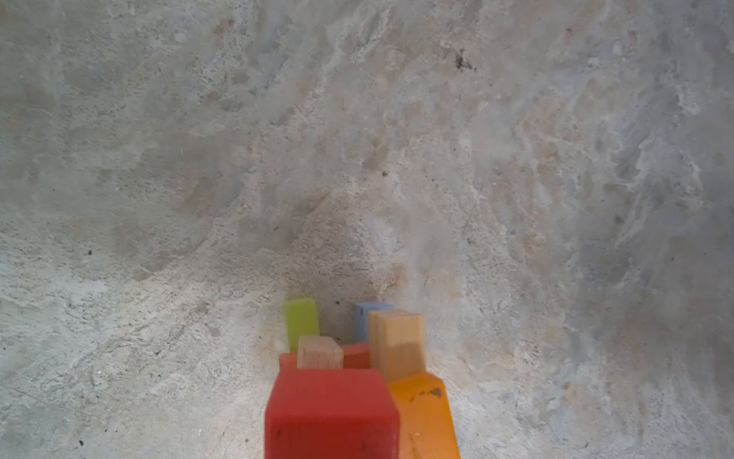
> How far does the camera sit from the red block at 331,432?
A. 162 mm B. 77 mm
B.
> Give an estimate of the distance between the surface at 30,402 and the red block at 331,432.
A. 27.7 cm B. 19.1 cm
B.
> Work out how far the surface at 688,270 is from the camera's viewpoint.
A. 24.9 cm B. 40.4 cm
A.
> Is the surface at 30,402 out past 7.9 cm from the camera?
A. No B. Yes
B.
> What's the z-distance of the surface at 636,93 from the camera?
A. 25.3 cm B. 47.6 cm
A.
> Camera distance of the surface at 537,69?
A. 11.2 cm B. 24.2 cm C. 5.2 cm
B.
